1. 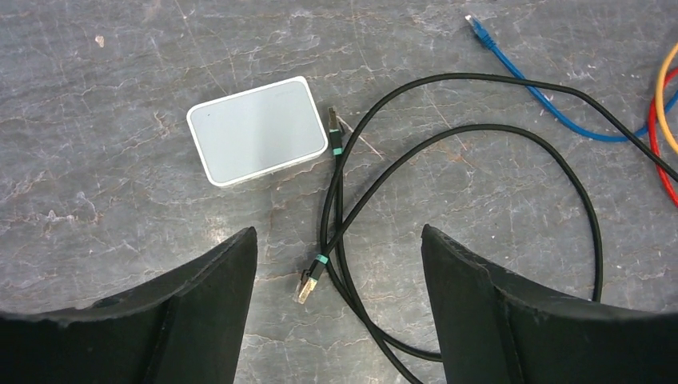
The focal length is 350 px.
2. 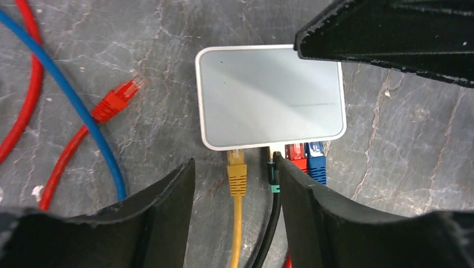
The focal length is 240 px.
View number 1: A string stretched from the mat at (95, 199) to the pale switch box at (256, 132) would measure 5.6in.
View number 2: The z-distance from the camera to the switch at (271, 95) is 6.5in.
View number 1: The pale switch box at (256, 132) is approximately 2.8in in width.
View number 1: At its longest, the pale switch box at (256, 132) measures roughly 4.1in.
